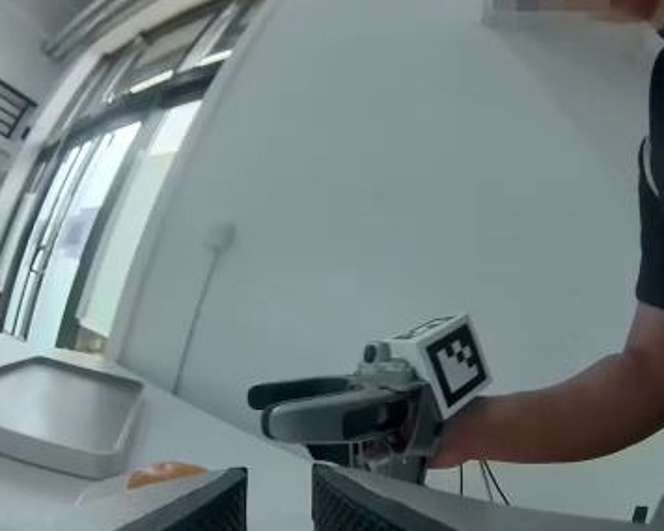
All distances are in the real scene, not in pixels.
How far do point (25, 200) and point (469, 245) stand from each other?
13.862 ft

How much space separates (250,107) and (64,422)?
1.245 metres

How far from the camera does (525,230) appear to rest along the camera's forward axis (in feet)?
2.338

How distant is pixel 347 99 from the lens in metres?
1.009

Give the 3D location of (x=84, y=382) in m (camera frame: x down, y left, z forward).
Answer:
(0.223, 0.504, 0.404)

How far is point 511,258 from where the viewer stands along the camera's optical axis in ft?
2.267

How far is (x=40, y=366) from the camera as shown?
0.371 meters

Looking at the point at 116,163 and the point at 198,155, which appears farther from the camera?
the point at 116,163

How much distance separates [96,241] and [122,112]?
52.70 inches

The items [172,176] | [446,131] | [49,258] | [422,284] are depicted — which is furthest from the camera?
[49,258]

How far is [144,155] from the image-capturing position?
5.788ft

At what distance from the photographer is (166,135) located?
70.55 inches

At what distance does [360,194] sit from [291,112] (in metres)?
0.484

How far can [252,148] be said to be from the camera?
101.4 cm

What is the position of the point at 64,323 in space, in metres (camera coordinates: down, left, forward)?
(0.287, 1.669, 1.259)

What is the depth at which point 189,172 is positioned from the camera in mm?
1048

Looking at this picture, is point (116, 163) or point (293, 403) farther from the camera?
point (116, 163)

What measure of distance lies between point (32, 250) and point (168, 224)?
219.5cm

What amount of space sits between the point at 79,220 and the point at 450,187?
2355 mm

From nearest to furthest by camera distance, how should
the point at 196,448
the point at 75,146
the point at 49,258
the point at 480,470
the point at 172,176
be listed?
the point at 196,448, the point at 480,470, the point at 172,176, the point at 49,258, the point at 75,146

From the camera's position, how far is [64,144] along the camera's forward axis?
7.299ft

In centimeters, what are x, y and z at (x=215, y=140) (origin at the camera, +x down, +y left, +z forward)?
(-53.3, 45.4, 108.6)
